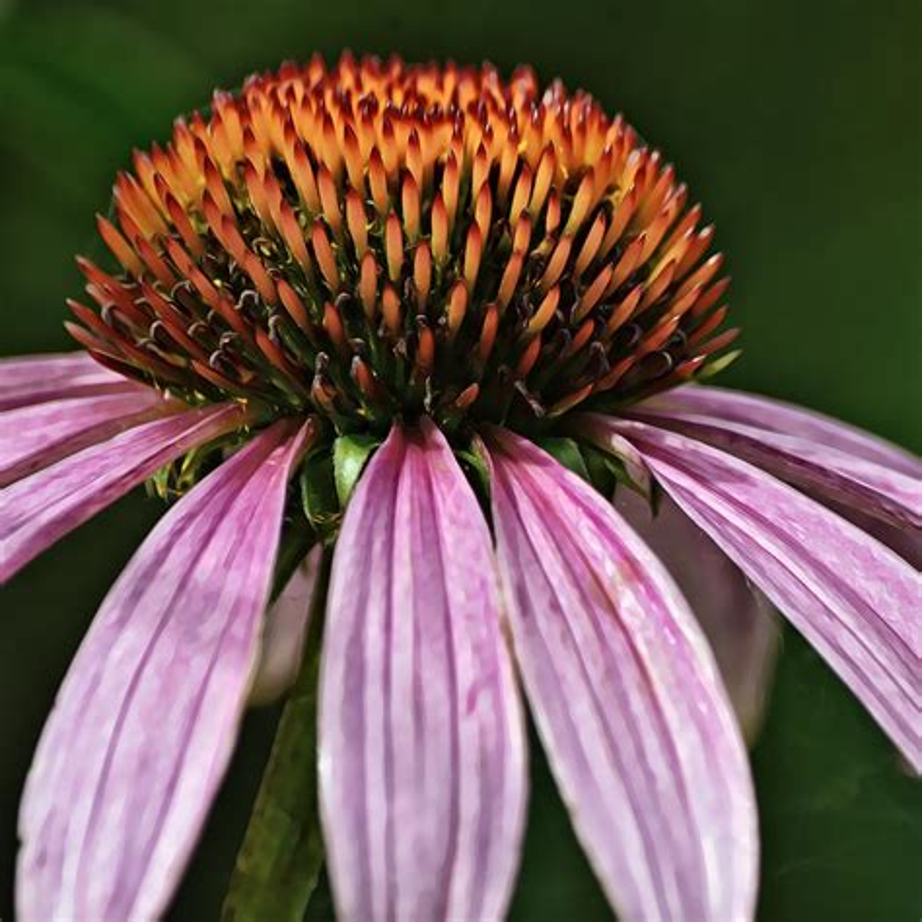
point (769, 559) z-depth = 11.8 cm.
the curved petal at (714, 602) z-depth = 15.0 cm.
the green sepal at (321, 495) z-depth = 11.9 cm.
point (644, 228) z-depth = 13.4 cm.
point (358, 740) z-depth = 10.0 cm.
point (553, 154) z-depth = 12.9 cm.
